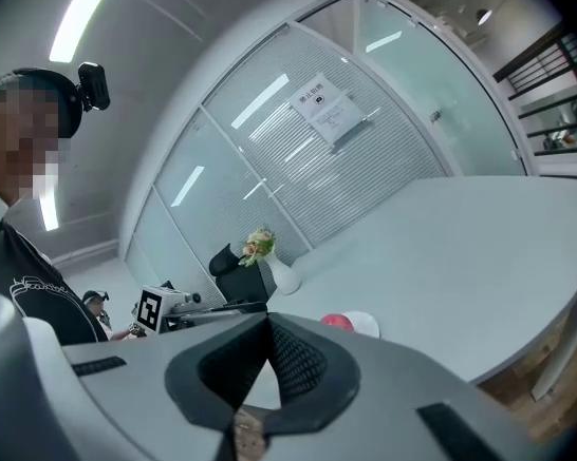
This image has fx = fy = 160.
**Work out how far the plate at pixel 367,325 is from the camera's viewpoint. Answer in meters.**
0.257 meters

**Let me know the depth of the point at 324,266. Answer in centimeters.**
71.0 centimeters

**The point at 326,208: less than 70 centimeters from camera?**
no

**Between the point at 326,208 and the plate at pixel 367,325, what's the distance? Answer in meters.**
0.911 meters

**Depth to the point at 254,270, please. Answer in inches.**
42.0 inches

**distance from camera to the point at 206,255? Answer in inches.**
59.8 inches

